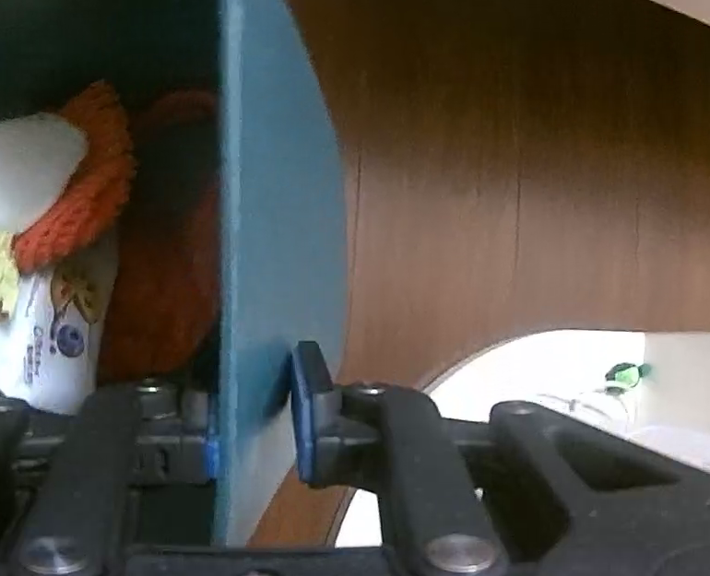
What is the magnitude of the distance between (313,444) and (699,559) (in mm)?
60

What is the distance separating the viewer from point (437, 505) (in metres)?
0.070

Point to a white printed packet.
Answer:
[41, 344]

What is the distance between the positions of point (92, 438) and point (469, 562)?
0.049 meters

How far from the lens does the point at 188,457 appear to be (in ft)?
0.322

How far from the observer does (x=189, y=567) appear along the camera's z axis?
0.188 ft

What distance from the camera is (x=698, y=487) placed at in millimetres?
71

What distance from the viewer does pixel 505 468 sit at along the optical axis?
0.292 feet

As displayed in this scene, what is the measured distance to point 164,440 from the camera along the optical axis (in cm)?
9.6

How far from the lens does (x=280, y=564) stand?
0.059m

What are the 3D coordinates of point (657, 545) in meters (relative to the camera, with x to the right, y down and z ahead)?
(0.030, 0.026, 0.060)

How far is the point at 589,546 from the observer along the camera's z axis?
0.061 meters

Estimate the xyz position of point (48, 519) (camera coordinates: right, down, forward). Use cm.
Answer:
(-3.0, 2.4, 6.0)

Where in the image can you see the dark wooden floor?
[598, 159]
